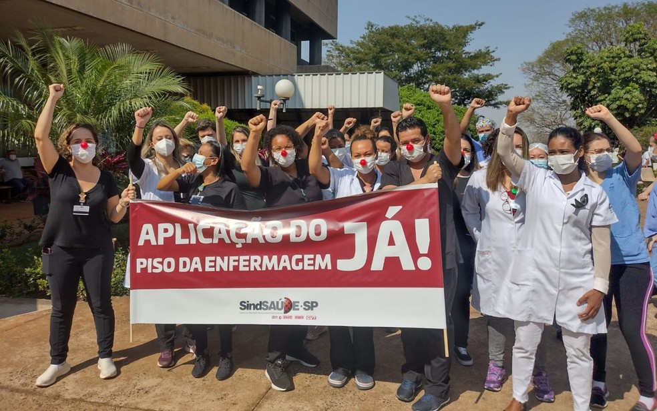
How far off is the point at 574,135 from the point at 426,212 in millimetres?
1023

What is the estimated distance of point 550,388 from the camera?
3549 mm

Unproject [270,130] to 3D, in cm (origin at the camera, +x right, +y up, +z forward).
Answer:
(-45, 58, 394)

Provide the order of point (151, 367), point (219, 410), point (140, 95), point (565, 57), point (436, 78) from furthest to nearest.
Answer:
point (436, 78)
point (565, 57)
point (140, 95)
point (151, 367)
point (219, 410)

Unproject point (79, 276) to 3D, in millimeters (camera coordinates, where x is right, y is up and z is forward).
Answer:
(-1894, -540, 3859)

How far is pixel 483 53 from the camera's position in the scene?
42312 mm

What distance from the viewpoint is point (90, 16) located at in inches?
420

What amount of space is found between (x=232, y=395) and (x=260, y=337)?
3.69 ft

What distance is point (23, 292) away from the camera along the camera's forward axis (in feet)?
20.2

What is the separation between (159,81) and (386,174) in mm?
5313

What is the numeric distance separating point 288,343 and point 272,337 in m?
0.33

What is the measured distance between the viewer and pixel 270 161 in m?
4.00

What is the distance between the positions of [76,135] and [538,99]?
124 ft

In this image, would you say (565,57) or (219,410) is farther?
(565,57)

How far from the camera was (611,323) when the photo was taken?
5.00m

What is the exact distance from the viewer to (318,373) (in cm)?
393

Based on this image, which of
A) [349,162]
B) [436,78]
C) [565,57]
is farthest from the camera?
[436,78]

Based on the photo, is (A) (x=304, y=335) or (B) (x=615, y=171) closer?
(B) (x=615, y=171)

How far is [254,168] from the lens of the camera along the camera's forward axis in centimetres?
362

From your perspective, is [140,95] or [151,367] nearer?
[151,367]

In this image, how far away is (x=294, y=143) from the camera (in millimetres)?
3855

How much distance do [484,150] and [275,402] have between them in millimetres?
2474

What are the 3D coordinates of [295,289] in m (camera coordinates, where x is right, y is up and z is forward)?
(-0.24, -0.60, 3.62)
